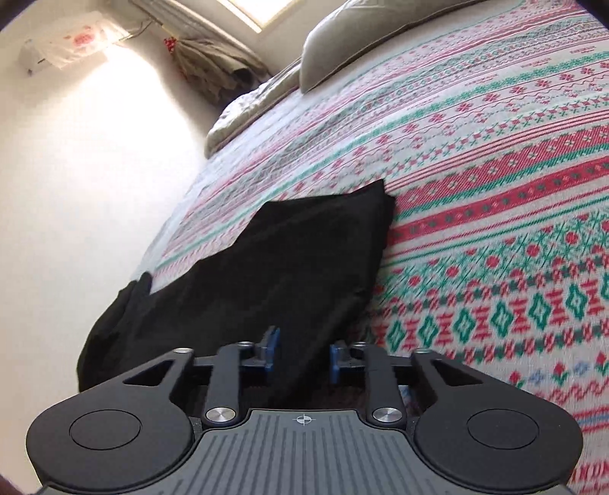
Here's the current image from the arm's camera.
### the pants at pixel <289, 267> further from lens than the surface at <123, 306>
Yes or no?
No

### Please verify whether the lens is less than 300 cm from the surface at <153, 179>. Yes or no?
Yes

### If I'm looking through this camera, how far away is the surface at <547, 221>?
Depth: 9.1 cm.

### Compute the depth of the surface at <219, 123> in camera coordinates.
Approximately 118.5 cm.

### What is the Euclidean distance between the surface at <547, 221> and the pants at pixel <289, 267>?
approx 13.9 cm

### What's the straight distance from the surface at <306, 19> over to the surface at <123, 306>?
About 213.6 cm.

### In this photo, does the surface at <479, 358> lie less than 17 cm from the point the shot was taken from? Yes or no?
Yes

